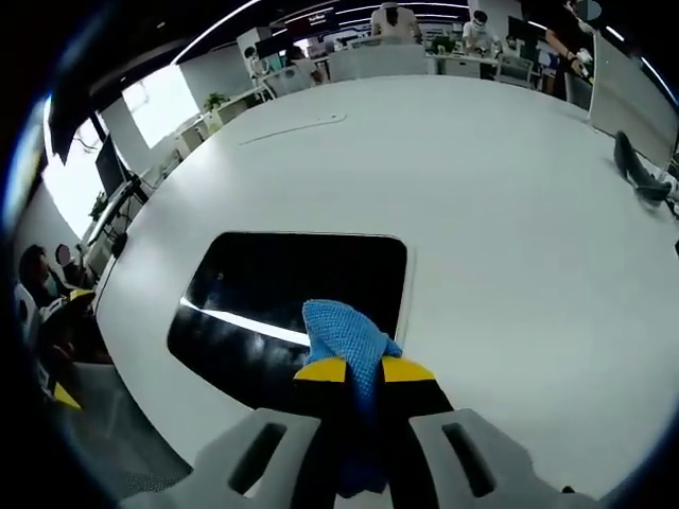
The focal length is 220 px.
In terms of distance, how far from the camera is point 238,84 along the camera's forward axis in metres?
3.572

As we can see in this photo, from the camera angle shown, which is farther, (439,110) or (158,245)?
(439,110)

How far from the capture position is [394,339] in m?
0.132

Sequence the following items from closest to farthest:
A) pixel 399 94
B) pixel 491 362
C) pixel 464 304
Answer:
pixel 491 362 < pixel 464 304 < pixel 399 94

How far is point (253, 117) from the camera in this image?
730 millimetres

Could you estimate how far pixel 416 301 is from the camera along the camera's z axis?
0.489 feet

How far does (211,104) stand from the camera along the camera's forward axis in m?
2.780

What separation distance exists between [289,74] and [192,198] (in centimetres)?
174.4

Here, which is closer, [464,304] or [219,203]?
[464,304]

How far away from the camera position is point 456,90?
0.459 metres

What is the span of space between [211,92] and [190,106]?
0.587 m

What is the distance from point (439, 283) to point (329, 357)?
99 millimetres

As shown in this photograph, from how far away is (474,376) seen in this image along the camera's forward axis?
11.1cm

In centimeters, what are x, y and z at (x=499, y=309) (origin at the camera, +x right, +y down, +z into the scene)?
(10.7, 3.7, 13.1)

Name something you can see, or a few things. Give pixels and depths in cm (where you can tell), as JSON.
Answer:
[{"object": "seated person", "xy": [34, 269]}, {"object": "blue cleaning cloth", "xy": [350, 339], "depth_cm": 10.1}, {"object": "dark rectangular mirror", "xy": [286, 292]}]

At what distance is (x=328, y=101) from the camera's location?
21.92 inches

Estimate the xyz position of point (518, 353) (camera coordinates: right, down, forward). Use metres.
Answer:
(0.115, 0.066, 0.110)

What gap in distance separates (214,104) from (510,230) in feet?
15.406
